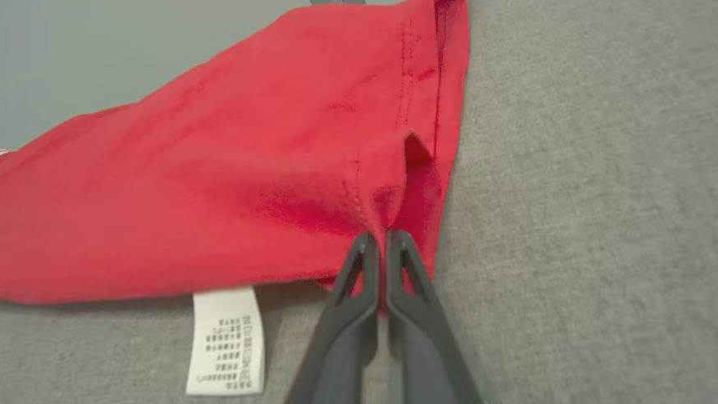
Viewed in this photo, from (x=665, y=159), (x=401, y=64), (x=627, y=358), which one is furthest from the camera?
(x=401, y=64)

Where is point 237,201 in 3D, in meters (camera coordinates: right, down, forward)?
(-0.047, 0.000, 0.157)

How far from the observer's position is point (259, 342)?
12.4 cm

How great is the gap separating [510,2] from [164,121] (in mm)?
203

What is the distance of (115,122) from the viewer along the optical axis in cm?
23.3

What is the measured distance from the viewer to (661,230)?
0.105 m

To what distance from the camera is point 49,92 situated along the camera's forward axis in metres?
0.701

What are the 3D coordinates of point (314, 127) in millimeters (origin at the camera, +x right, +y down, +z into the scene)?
(-21, -34, 187)

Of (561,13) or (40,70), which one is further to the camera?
(40,70)

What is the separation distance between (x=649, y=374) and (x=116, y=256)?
0.178 m

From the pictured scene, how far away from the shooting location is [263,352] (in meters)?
0.122

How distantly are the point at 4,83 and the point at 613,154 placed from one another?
910mm

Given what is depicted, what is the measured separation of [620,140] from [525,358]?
0.260 ft

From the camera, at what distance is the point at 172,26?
60.6 cm

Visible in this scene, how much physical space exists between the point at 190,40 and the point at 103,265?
0.551 m

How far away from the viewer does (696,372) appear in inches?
3.24

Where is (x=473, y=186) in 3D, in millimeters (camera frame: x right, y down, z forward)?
(39, -5, 139)

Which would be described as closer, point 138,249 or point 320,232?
point 320,232

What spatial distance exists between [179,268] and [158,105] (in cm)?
12.6

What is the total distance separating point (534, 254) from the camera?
0.114m

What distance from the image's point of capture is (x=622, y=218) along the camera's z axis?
11.1 cm

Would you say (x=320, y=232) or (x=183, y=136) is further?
(x=183, y=136)

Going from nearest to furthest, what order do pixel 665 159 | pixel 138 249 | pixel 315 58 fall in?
pixel 665 159 → pixel 138 249 → pixel 315 58
